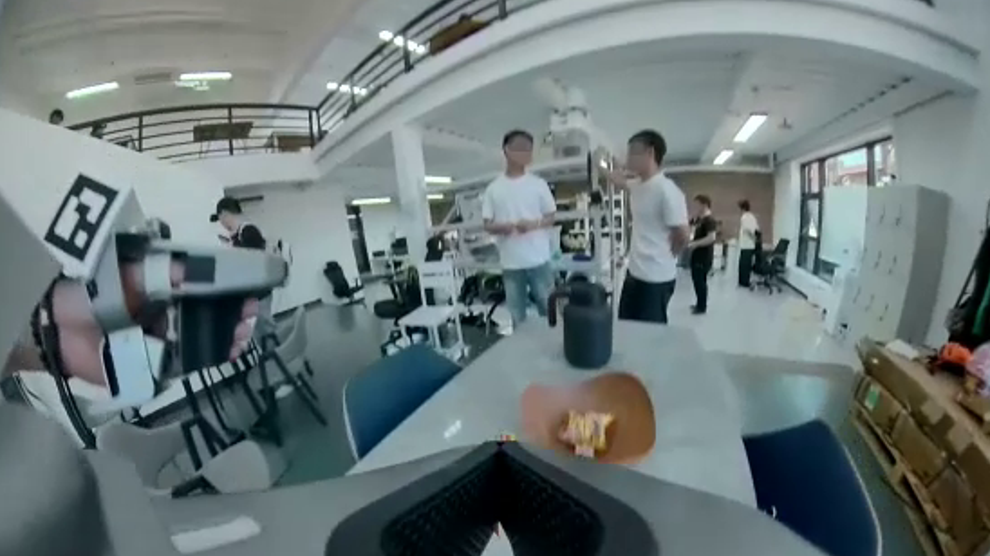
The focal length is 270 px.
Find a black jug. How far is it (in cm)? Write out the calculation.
Position in the image: (588, 324)
Edge pixels: (579, 280), (579, 367)
Span in pixels = 367 - 280 = 87 px
True span: about 23.2 cm
Depth = focal length * true span / span in pixels = 270 * 23.2 / 87 = 72.0 cm
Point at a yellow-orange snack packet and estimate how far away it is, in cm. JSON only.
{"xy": [588, 430], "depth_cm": 45.8}
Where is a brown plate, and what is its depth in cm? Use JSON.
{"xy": [627, 407], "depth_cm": 48.9}
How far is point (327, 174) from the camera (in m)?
4.001
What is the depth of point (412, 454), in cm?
48.8
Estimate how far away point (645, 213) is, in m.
1.356
